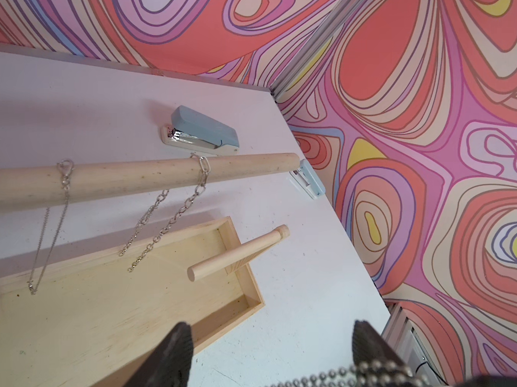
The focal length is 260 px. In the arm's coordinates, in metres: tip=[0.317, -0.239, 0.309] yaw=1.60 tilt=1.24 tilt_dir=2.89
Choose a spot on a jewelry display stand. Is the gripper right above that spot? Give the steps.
Jewelry display stand: at (59, 345)
Going straight down, the gripper lands at: (97, 385)
Offset right in the image ≈ -0.048 m
Offset up in the image ≈ 0.030 m
Image right, in the arm's axes = (cos(yaw), sin(yaw)) = (cos(1.60), sin(1.60)) = (-0.029, 1.000)
Image up, in the arm's axes = (-sin(yaw), cos(yaw)) = (-1.000, -0.029)
Move = offset right × image right + offset up × image up = -0.048 × (-0.029, 1.000) + 0.030 × (-1.000, -0.029) = (-0.029, -0.049) m
New position = tip + move = (0.317, -0.239) + (-0.029, -0.049) = (0.288, -0.288) m
Length of the move = √((-0.029)² + (-0.049)²) = 0.057 m
Lined up (within 0.02 m)? 0.057 ≥ 0.02, so no
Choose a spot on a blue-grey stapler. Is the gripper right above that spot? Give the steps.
Blue-grey stapler: at (196, 132)
Going straight down, the gripper lands at: (97, 385)
Offset right in the image ≈ 0.020 m
Offset up in the image ≈ 0.356 m
Image right, in the arm's axes = (cos(yaw), sin(yaw)) = (cos(1.60), sin(1.60)) = (-0.029, 1.000)
Image up, in the arm's axes = (-sin(yaw), cos(yaw)) = (-1.000, -0.029)
Move = offset right × image right + offset up × image up = 0.020 × (-0.029, 1.000) + 0.356 × (-1.000, -0.029) = (-0.357, 0.010) m
New position = tip + move = (0.317, -0.239) + (-0.357, 0.010) = (-0.040, -0.229) m
Length of the move = √((-0.357)² + 0.010²) = 0.357 m
Lined up (within 0.02 m)? 0.357 ≥ 0.02, so no
